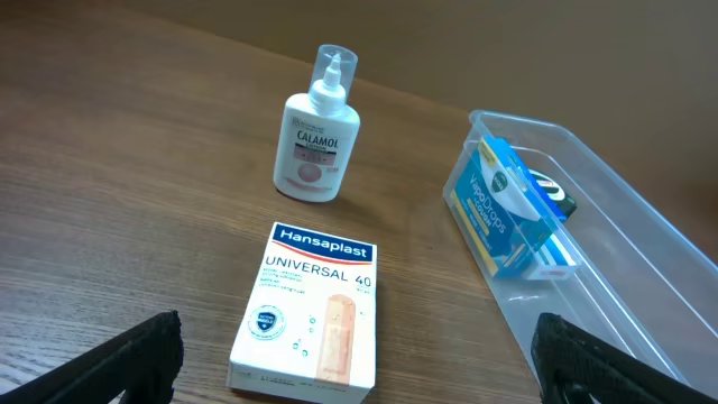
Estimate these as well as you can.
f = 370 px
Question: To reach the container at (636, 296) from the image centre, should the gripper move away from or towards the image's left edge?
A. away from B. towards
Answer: A

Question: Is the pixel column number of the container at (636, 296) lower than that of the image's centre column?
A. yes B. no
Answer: B

